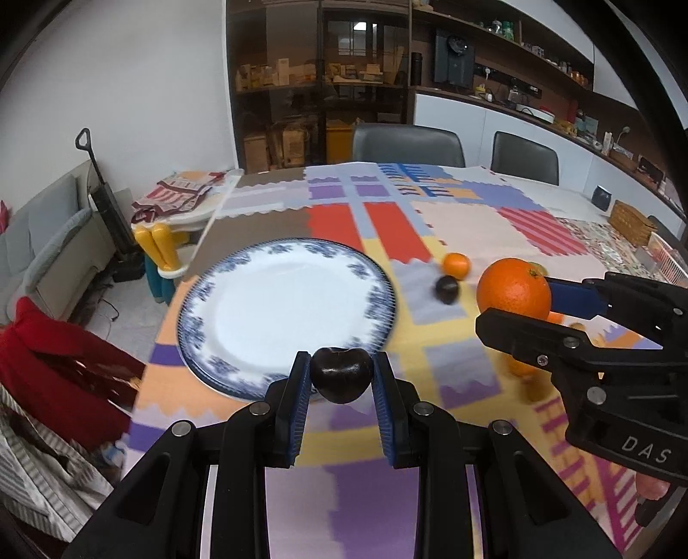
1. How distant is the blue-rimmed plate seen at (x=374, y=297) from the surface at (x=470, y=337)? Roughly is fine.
104 millimetres
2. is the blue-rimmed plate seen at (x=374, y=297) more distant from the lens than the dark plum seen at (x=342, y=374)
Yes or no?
yes
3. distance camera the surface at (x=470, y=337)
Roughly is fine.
233 millimetres
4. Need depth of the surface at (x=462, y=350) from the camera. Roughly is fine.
223 millimetres
